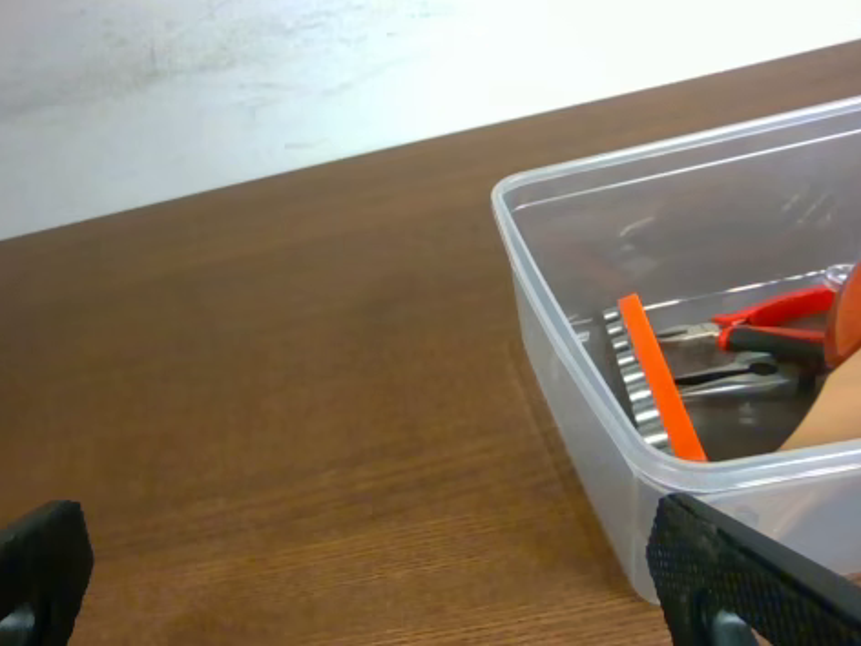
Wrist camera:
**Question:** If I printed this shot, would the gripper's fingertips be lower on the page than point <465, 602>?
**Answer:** no

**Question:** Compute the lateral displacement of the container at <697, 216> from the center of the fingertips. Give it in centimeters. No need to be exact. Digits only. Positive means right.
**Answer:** 17

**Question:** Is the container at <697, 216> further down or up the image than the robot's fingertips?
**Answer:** up

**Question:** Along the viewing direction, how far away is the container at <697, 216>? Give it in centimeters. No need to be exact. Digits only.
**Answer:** 31

